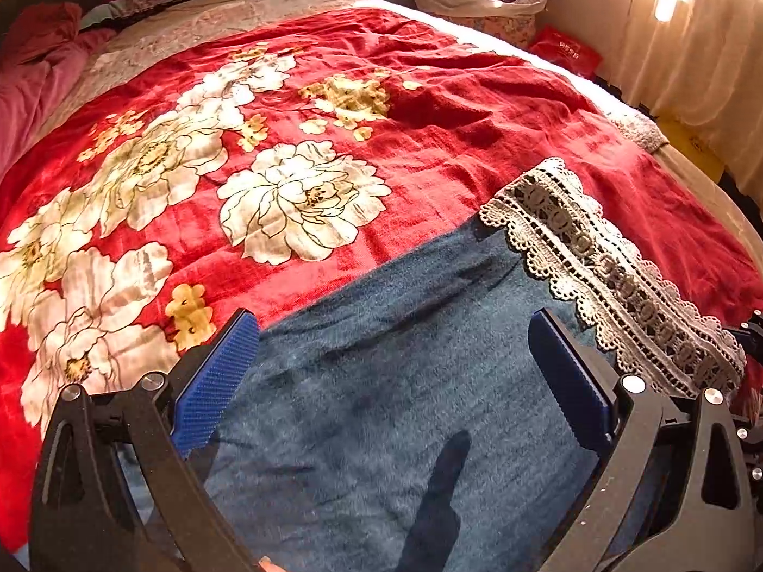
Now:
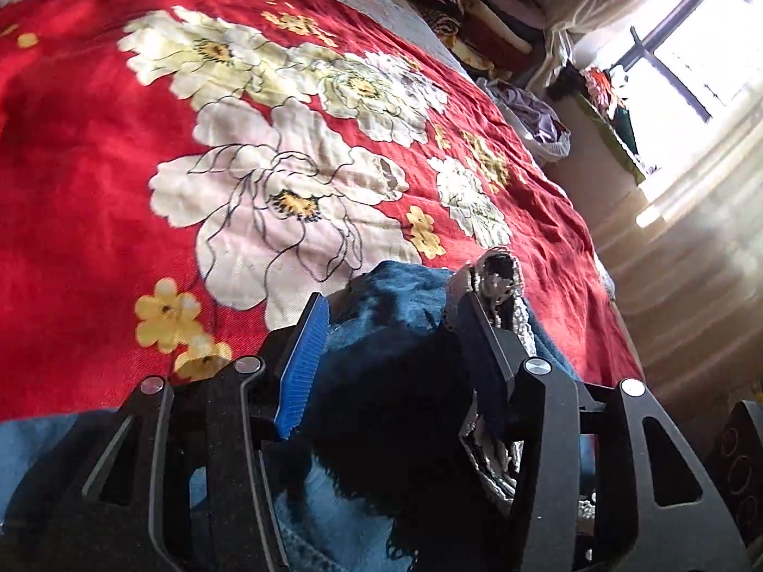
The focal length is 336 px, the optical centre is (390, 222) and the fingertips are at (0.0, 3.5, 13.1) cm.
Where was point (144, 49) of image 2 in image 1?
out of view
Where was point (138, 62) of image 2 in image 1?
out of view
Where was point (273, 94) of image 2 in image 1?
[59, 264]
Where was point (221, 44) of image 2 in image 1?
[35, 241]
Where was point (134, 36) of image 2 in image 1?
out of view
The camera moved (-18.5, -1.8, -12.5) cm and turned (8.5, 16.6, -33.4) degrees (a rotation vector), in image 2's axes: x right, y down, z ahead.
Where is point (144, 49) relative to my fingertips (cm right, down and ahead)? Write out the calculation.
Match in image 1: out of view, so can't triangulate
Depth ≈ 14.3 cm
Right of the camera ≈ -15.1 cm
Down from the camera ≈ -10.6 cm
Offset = (right, down, depth) - fingertips = (-15.1, -10.6, 14.3) - (0.0, 3.5, 13.1) = (-15.1, -14.1, 1.2) cm
Would the fingertips close on that exact spot? no
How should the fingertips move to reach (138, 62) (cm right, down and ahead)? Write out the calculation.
Match in image 1: out of view, so can't triangulate
Depth ≈ 13.7 cm
Right of the camera ≈ -14.6 cm
Down from the camera ≈ -9.3 cm
Offset = (right, down, depth) - fingertips = (-14.6, -9.3, 13.7) - (0.0, 3.5, 13.1) = (-14.6, -12.8, 0.6) cm
Would the fingertips close on that exact spot? no
